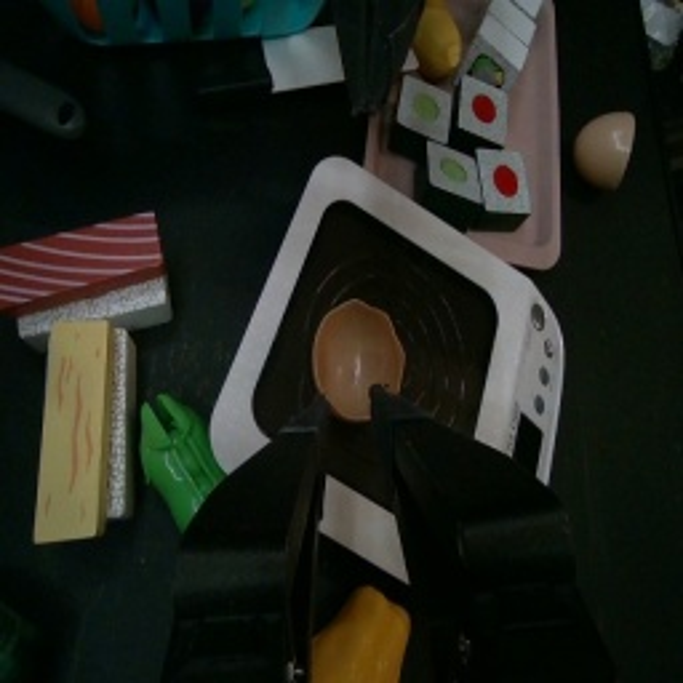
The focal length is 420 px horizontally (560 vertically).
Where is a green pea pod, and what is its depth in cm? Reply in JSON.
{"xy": [177, 452], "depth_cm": 18.7}
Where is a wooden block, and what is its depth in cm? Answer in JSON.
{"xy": [76, 417], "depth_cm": 18.1}
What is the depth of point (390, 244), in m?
0.231
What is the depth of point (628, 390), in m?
0.279
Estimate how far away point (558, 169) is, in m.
0.303
